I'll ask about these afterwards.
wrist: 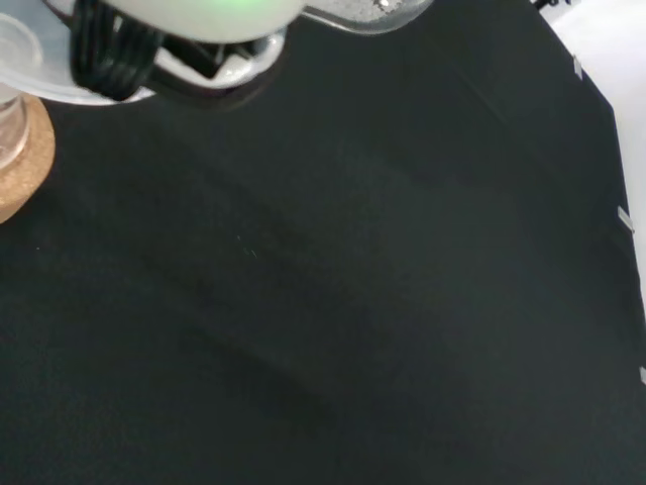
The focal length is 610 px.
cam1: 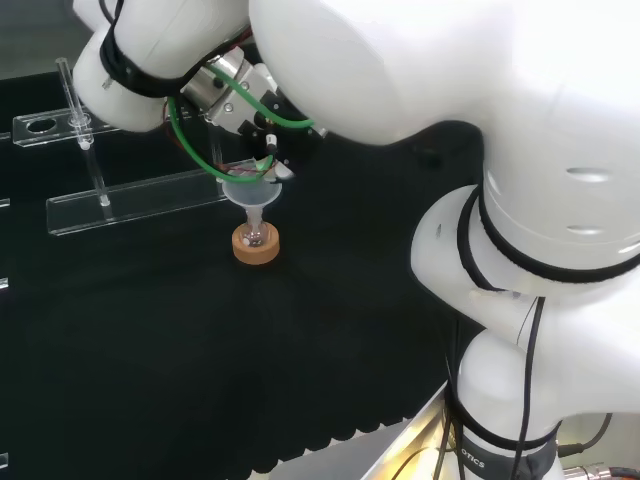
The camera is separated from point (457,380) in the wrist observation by 49.5 cm.
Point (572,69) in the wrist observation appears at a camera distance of 98.9 cm.
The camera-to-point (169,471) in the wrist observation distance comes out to 30.1 cm.
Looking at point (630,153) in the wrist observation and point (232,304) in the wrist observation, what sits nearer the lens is point (232,304) in the wrist observation.
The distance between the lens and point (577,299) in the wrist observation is 71.1 cm.
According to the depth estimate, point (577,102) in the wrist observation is 94.9 cm from the camera.
